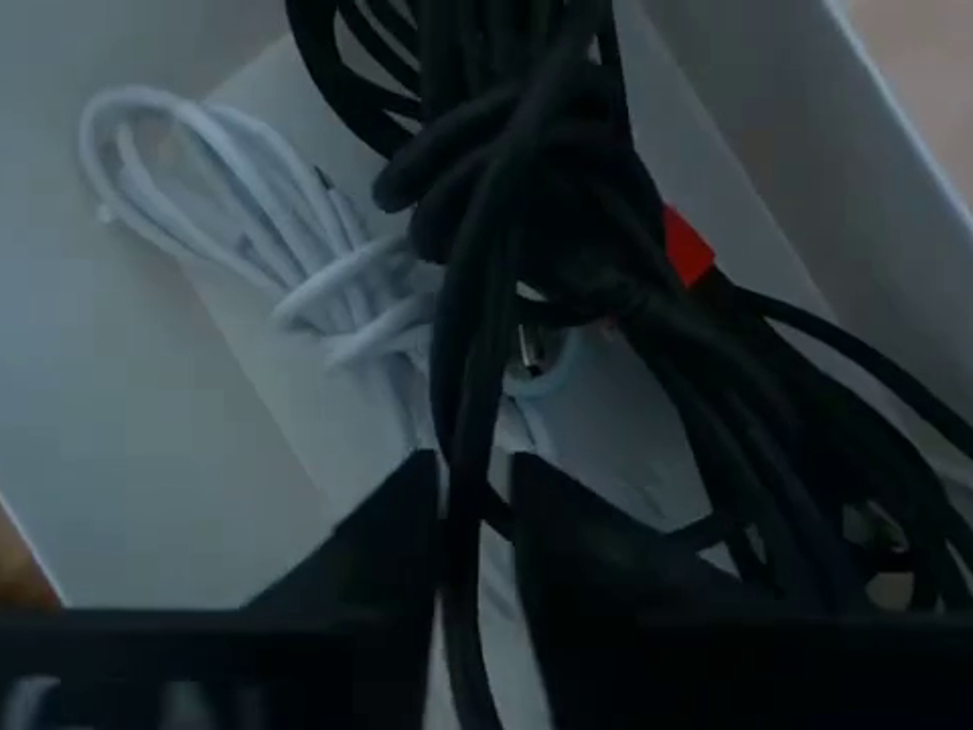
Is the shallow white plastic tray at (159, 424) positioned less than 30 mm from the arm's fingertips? no
